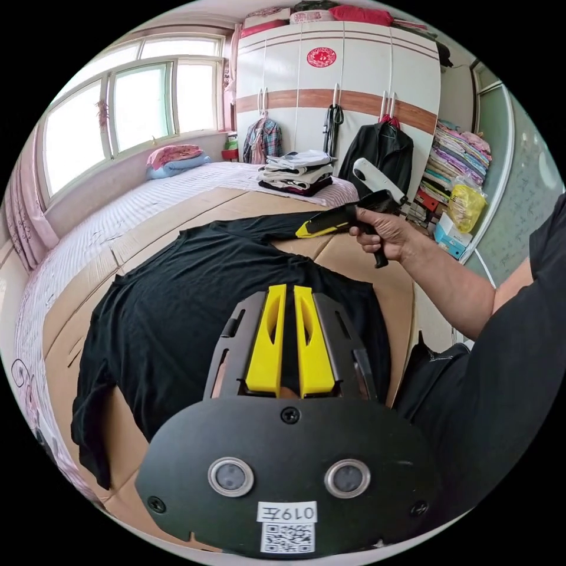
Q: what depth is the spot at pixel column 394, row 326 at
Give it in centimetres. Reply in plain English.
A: It's 28.5 centimetres away.
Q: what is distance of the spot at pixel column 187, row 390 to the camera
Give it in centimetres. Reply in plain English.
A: Somewhere near 19.9 centimetres.
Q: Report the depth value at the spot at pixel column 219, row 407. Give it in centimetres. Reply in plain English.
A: The depth is 4.7 centimetres.
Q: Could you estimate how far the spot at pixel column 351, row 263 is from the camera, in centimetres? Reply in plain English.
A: Depth: 39.6 centimetres.
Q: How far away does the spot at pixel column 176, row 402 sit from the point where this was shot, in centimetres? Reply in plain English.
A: It's 18.4 centimetres away.
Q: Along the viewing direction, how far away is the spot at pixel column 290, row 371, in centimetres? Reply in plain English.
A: That's 23.2 centimetres.
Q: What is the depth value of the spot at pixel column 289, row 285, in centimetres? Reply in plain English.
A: I'd estimate 33.6 centimetres.
